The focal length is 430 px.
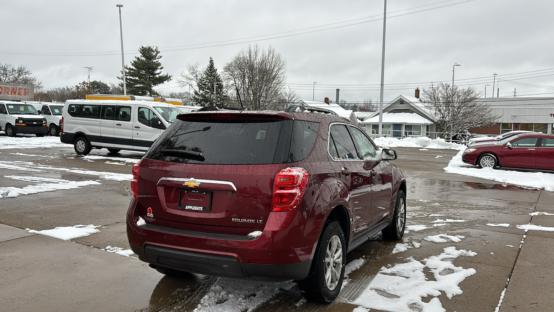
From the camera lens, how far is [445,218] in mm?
7629

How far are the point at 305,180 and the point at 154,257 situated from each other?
1.41 m

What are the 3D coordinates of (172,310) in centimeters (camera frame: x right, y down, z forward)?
(-89, 130, 363)

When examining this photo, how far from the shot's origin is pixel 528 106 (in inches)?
2339

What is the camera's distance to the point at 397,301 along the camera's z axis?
3.86 meters

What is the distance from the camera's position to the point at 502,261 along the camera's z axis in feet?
16.9

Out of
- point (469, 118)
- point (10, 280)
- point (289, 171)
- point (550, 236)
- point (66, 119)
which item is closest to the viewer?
point (289, 171)

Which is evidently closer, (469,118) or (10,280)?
(10,280)

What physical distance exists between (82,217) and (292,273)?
15.1 ft

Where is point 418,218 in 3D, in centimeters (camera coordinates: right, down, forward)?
(252, 110, 762)

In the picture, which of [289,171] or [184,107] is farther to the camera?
[184,107]

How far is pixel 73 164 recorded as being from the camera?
13867 millimetres

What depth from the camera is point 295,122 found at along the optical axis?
367 centimetres

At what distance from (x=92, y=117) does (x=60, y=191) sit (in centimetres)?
864

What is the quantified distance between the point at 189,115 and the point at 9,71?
8792 centimetres

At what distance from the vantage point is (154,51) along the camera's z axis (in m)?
61.9

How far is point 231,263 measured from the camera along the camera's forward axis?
3.27 m

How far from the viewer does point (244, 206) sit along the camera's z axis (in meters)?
3.29

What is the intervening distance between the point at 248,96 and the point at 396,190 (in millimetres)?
44459

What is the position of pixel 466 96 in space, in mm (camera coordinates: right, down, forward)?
(18757, -5910, 42469)

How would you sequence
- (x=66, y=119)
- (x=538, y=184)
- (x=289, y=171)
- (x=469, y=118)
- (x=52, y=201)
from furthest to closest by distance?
(x=469, y=118), (x=66, y=119), (x=538, y=184), (x=52, y=201), (x=289, y=171)

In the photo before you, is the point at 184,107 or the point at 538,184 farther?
the point at 184,107

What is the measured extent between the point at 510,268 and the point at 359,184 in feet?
6.95
